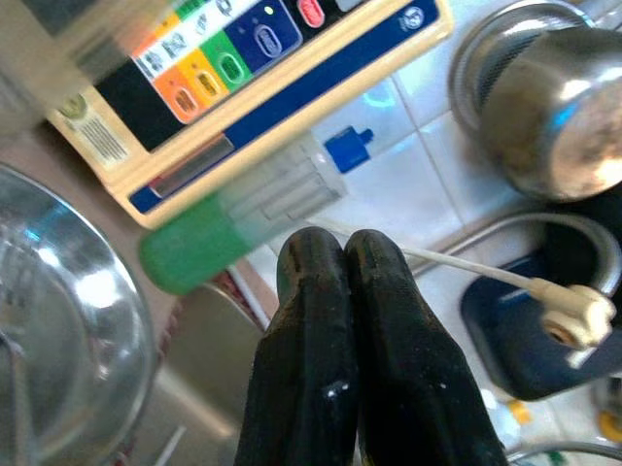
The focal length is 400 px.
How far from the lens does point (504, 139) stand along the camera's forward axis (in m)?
0.377

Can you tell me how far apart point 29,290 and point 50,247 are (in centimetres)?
2.5

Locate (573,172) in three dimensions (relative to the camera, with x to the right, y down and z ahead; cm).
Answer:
(24.1, -5.5, 35.3)

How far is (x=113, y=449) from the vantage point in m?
0.202

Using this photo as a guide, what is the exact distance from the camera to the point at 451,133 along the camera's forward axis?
1.566 ft

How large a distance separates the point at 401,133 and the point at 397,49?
22.5 cm

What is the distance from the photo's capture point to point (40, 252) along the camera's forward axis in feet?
0.678

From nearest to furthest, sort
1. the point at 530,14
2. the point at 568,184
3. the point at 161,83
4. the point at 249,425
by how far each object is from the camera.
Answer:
1. the point at 249,425
2. the point at 161,83
3. the point at 568,184
4. the point at 530,14

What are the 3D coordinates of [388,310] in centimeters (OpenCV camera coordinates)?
(1.4, 1.4, 6.8)

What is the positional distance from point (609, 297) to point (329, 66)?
1.219 ft

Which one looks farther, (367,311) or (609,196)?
(609,196)

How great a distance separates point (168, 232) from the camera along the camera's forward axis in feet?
0.995

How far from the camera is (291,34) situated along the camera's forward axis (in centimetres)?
24.3

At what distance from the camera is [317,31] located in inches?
9.58

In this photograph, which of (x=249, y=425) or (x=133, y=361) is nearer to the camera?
(x=249, y=425)

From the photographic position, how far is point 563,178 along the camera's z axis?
0.357m

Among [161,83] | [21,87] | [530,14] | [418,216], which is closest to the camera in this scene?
[21,87]

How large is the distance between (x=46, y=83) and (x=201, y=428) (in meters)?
0.432

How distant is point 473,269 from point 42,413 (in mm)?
401

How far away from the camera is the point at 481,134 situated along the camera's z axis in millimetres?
421

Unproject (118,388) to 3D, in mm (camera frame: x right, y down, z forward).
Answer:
(-103, 84, 210)
